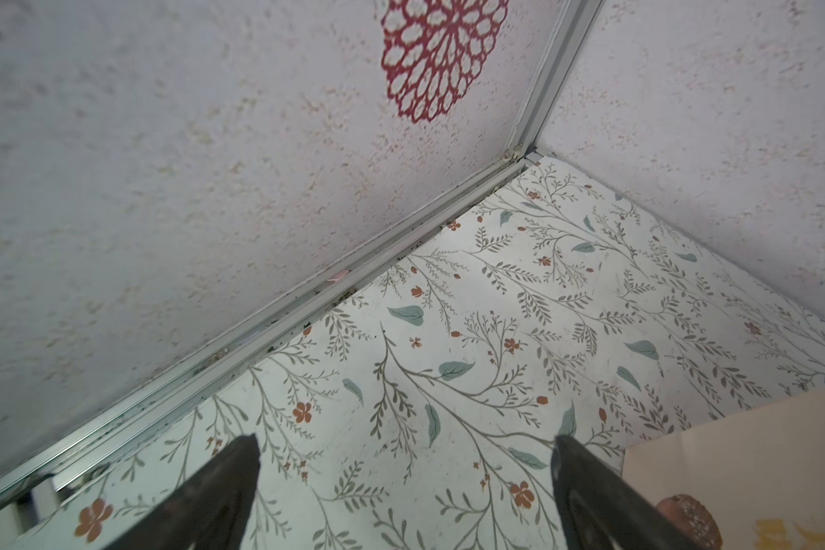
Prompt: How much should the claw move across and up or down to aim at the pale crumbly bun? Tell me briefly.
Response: Approximately 0.163 m to the right and 0.106 m down.

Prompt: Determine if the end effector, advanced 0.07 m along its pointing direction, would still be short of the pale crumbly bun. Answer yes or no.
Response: no

